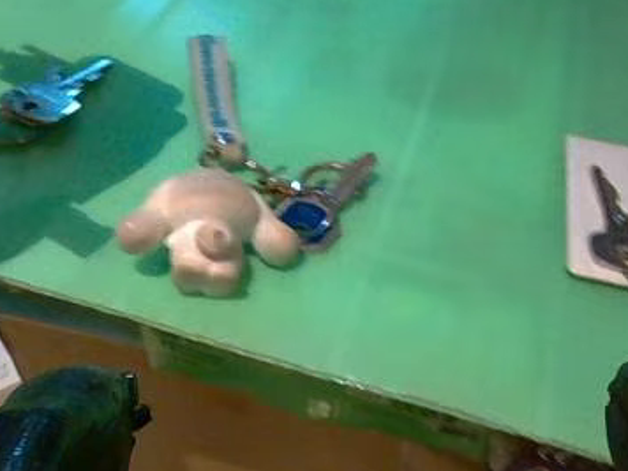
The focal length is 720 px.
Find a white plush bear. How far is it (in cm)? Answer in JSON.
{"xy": [198, 210], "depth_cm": 21.5}
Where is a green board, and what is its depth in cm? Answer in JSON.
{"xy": [441, 34], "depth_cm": 33.1}
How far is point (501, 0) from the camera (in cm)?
35.4
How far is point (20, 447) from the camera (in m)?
0.071
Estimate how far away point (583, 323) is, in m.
0.231
